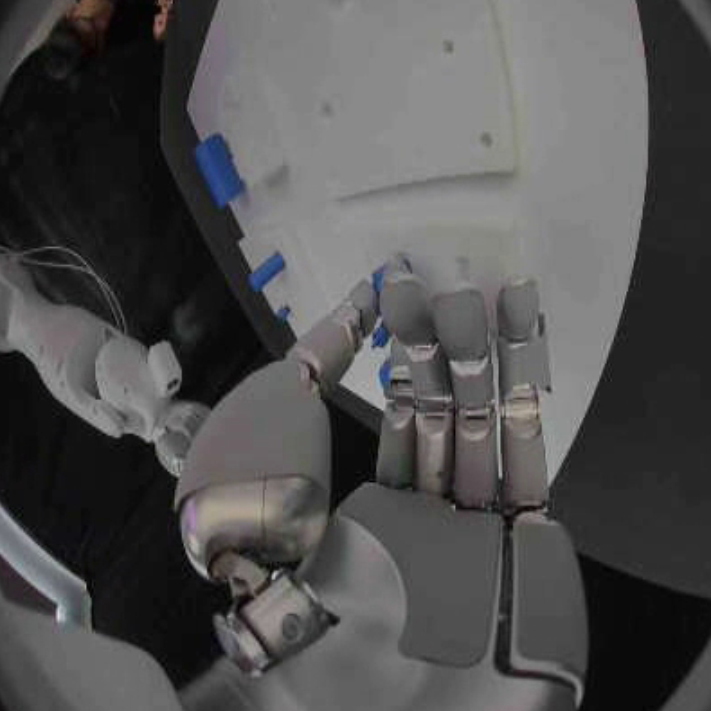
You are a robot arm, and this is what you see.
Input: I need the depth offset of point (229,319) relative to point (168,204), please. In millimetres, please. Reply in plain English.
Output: The additional distance from the camera to point (229,319), beyond point (168,204), is 161 mm.
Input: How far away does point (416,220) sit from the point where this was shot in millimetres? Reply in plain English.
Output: Measured from the camera, point (416,220) is 116 mm away.
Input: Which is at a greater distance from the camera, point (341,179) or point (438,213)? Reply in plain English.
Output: Of point (341,179) and point (438,213), the camera is farther from point (341,179).
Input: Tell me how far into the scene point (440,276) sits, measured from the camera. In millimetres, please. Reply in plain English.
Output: The distance between the lens and point (440,276) is 118 mm.
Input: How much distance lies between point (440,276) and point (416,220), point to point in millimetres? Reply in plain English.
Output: Taking depth into account, point (440,276) and point (416,220) are 26 mm apart.
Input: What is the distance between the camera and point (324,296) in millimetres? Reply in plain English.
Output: The image puts point (324,296) at a depth of 224 mm.
